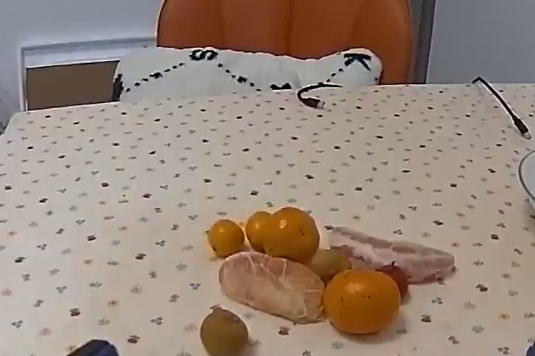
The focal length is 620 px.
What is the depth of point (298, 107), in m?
0.70
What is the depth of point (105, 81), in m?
1.73
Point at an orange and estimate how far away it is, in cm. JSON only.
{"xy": [361, 302], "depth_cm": 34.8}
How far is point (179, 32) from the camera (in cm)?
109.3
